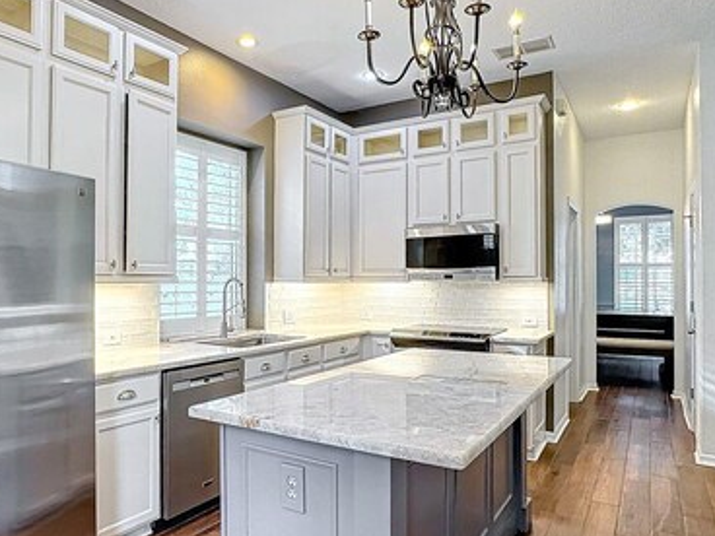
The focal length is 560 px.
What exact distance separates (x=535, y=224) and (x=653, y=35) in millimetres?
1518

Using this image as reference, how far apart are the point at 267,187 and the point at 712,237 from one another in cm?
335

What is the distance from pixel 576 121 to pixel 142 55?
4.79 metres

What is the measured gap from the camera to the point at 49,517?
2.04 m

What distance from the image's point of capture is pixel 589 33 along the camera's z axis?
13.5ft

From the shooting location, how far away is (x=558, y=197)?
4900 mm

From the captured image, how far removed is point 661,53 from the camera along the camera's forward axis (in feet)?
15.0

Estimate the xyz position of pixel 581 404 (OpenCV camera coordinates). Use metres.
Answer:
(2.38, 1.48, 6.31)

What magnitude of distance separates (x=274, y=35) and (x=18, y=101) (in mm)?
1972

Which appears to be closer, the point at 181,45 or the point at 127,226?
the point at 127,226

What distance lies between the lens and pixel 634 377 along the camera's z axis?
797 centimetres

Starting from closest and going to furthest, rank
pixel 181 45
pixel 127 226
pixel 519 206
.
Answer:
pixel 127 226, pixel 181 45, pixel 519 206

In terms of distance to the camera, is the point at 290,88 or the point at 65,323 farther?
the point at 290,88

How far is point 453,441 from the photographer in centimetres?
146

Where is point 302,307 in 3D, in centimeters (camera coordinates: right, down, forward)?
(-52, 36, 505)

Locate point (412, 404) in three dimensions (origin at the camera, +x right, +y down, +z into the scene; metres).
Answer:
(0.18, 0.46, 1.91)

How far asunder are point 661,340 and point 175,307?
22.8ft

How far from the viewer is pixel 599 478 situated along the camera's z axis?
13.0ft

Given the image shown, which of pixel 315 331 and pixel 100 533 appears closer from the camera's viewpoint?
pixel 100 533

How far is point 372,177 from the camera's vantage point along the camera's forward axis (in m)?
5.29

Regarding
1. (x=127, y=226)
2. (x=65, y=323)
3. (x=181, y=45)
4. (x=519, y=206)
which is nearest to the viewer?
(x=65, y=323)

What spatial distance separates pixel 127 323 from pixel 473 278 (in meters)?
2.75

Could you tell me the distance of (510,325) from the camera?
5.04 meters
